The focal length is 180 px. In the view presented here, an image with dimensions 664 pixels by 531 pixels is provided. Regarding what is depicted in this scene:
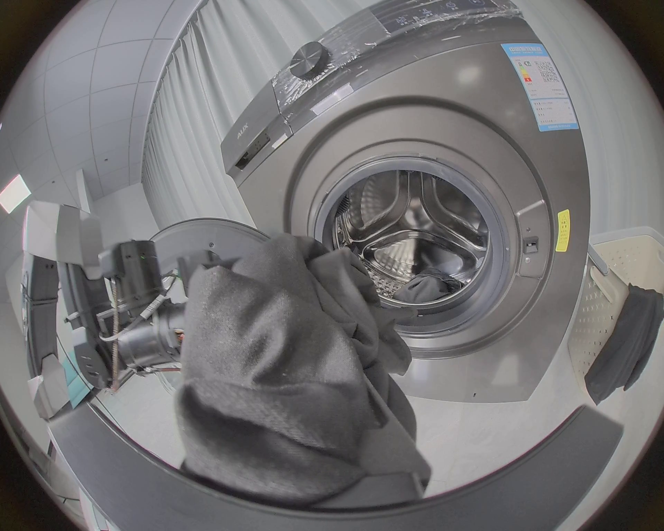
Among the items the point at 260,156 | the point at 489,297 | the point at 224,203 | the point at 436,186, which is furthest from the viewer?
the point at 224,203

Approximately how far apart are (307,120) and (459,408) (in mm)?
741

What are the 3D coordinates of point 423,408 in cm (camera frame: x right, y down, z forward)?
(26.4, 42.2, 40.4)

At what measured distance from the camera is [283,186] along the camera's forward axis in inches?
12.06

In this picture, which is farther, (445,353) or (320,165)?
(445,353)

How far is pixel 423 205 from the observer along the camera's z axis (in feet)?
1.49

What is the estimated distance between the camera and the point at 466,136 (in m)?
0.15

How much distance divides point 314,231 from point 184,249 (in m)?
0.25

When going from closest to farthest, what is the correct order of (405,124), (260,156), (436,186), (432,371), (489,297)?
(405,124), (489,297), (260,156), (432,371), (436,186)

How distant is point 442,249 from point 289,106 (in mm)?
541

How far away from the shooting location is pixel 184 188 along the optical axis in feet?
4.76

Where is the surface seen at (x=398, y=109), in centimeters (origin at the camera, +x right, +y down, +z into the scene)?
(7.9, -18.8, 16.8)

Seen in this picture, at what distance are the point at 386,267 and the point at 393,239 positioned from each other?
0.384 ft

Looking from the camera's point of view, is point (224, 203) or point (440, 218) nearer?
point (440, 218)

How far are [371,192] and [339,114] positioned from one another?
0.36 m

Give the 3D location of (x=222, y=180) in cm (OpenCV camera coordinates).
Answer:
(-79.9, -61.0, 109.8)

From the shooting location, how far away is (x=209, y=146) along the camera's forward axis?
1.01 meters

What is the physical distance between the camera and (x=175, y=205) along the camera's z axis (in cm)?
173.9

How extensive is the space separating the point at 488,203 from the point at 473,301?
161 mm

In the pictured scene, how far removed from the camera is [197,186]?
1.30m

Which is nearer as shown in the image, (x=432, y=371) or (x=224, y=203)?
(x=432, y=371)

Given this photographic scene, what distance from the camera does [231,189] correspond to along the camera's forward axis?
3.607 feet

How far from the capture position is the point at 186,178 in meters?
1.35
